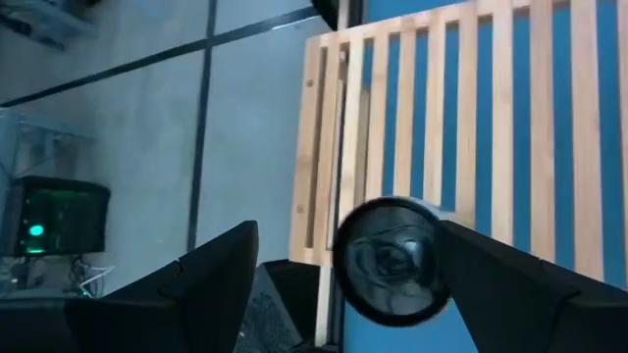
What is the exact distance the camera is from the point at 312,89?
1.154 ft

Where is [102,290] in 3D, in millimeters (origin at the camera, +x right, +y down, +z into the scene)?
(-1335, 691, 1952)

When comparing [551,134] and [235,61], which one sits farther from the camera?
[235,61]

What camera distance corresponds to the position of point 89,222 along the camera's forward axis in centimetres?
200.7

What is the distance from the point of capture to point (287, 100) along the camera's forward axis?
1490mm

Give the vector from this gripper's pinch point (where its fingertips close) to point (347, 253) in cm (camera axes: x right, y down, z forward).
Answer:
(0.4, 1.5, 3.8)

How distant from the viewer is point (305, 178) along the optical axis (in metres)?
0.335

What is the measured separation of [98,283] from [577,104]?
2.456m

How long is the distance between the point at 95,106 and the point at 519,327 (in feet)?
9.695

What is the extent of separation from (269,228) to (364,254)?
1308mm

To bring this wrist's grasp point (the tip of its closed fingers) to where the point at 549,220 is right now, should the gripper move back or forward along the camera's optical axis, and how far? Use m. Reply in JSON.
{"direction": "forward", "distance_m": 0.128}

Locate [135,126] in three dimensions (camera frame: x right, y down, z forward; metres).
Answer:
(-1.192, -0.346, 2.071)

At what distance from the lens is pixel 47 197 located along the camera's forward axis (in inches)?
73.30

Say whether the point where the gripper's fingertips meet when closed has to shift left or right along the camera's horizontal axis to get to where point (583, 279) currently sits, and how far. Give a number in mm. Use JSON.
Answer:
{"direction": "right", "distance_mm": 45}

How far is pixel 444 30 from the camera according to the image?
0.305 metres

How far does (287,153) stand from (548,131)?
1.234 m

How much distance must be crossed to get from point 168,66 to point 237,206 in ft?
3.694

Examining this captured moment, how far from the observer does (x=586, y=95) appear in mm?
238

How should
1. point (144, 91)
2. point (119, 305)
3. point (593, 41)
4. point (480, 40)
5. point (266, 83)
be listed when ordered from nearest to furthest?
point (119, 305), point (593, 41), point (480, 40), point (266, 83), point (144, 91)

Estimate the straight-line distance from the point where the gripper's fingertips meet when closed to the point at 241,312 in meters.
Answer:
0.042

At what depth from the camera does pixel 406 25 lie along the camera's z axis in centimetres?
32.6

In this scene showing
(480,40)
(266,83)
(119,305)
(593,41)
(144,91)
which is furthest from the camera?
(144,91)

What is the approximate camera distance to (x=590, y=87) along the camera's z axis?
0.237 meters

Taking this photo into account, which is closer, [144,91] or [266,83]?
[266,83]

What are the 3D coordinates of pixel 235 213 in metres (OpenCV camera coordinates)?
(-0.397, 0.162, 1.534)

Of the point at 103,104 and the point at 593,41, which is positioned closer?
the point at 593,41

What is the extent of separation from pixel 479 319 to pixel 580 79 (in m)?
0.253
